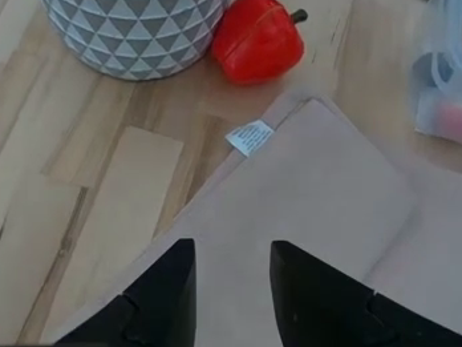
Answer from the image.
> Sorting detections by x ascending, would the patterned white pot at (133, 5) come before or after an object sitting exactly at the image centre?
Before
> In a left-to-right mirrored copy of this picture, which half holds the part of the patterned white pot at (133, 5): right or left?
Right
